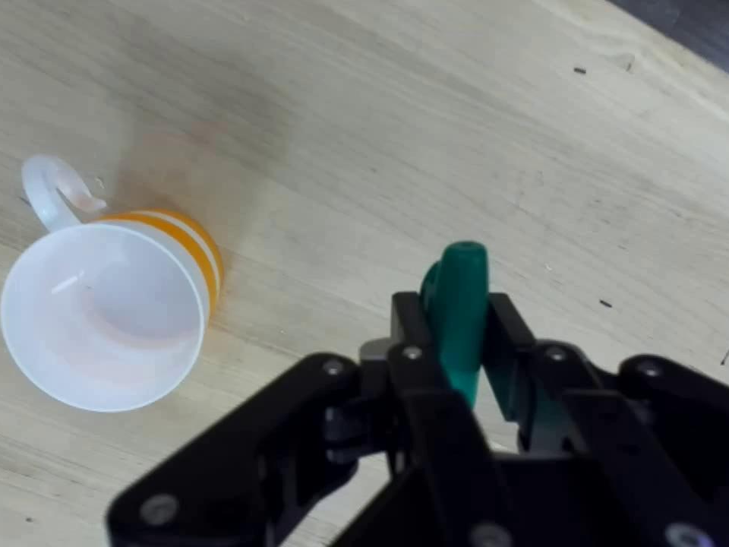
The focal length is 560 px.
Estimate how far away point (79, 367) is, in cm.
22.0
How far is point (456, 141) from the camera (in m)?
0.29
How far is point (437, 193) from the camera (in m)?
0.29
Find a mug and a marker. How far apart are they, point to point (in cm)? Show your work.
Mug: pixel (111, 318), depth ≈ 27.6 cm
Marker: pixel (462, 304), depth ≈ 15.3 cm
Offset in the image plane ≈ 15.0 cm
Depth offset = 27.6 − 15.3 = 12.3 cm
Total distance = √(offset in the image plane² + depth offset²) = √(15.0² + 12.3²) = 19.4 cm
